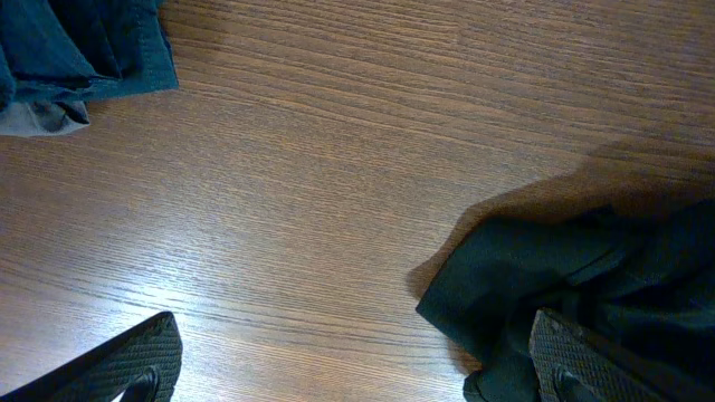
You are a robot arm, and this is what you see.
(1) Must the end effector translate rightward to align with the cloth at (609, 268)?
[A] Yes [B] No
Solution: [A]
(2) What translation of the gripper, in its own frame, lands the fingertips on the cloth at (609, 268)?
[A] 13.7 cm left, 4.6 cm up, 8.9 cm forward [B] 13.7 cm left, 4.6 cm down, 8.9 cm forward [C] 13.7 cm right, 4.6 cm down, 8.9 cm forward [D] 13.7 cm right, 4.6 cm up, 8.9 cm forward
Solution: [C]
